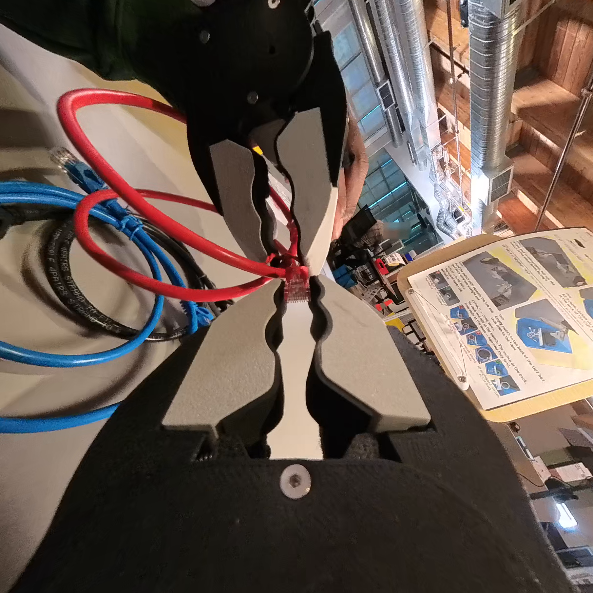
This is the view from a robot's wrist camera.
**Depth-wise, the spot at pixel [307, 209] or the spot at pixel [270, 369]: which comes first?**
the spot at pixel [270, 369]

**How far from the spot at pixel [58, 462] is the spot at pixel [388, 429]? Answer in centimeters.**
15.4 centimeters

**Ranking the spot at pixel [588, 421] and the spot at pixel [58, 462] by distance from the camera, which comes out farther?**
the spot at pixel [588, 421]

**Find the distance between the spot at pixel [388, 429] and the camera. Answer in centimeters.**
6.2 centimeters

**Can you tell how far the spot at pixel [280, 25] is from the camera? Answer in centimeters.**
13.2 centimeters

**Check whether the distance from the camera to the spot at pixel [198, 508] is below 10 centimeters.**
yes

